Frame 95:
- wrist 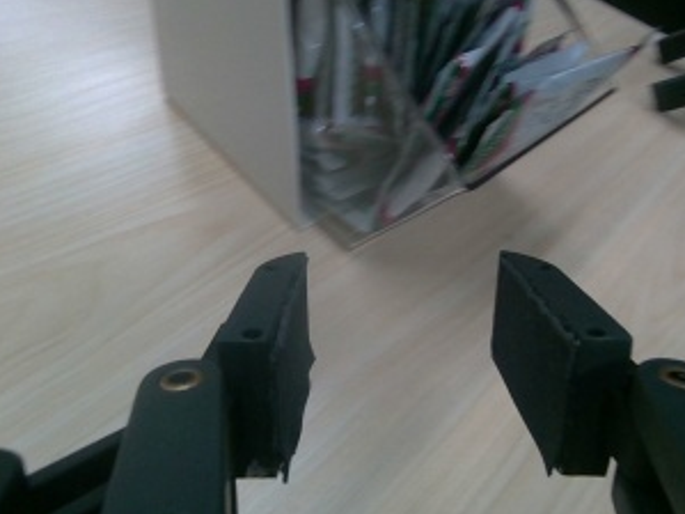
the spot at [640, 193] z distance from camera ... 31 centimetres
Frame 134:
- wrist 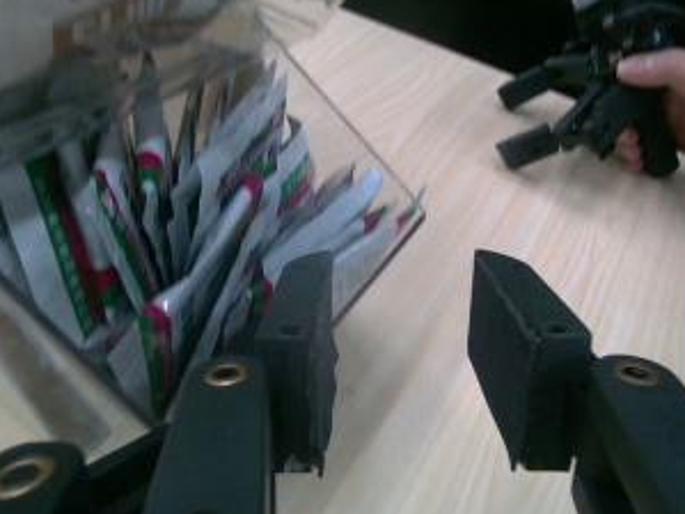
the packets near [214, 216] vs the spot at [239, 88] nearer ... The packets near [214, 216]
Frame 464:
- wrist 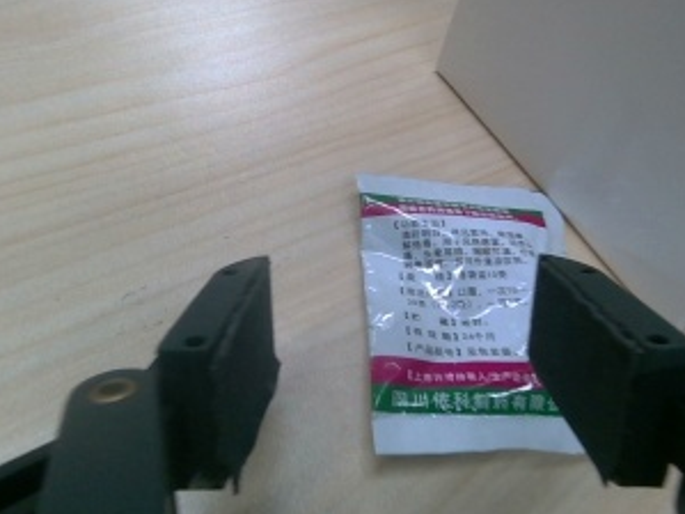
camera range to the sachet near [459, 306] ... 14 centimetres
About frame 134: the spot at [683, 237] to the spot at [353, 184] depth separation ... 15 centimetres
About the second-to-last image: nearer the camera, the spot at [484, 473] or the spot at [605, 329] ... The spot at [484, 473]
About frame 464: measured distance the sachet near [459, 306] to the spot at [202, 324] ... 8 centimetres
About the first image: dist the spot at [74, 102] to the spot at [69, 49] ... 5 centimetres
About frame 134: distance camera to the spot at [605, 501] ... 7 centimetres
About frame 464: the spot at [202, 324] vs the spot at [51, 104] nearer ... The spot at [202, 324]
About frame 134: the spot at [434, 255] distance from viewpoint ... 29 centimetres
